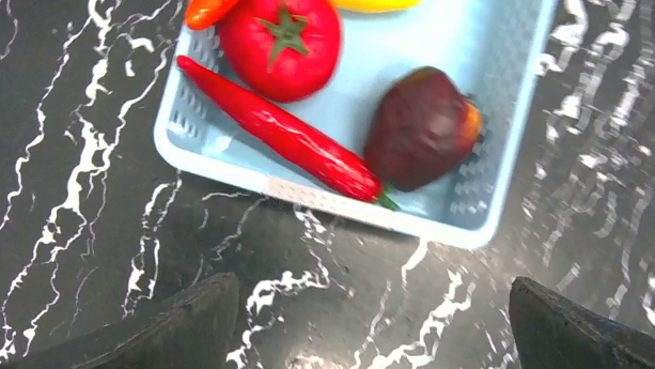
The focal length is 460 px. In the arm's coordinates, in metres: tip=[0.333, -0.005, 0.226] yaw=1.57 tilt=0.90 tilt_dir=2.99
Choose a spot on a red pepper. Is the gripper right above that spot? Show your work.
Red pepper: at (281, 132)
Where the gripper would land: (323, 258)
Gap right in the picture: about -0.032 m
Gap up in the picture: about 0.086 m
Picture right, in the arm's axes = (cos(yaw), sin(yaw)) = (cos(1.57), sin(1.57)) = (0.001, 1.000)
Picture up, in the arm's axes = (-sin(yaw), cos(yaw)) = (-1.000, 0.001)
Move = gap right * picture right + gap up * picture up = -0.032 * (0.001, 1.000) + 0.086 * (-1.000, 0.001) = (-0.086, -0.032) m
New position = tip + move = (0.333, -0.005) + (-0.086, -0.032) = (0.247, -0.037) m
Distance to move = sqrt((-0.086)^2 + (-0.032)^2) = 0.092 m
Lined up (within 0.02 m)? 0.092 >= 0.02, so no
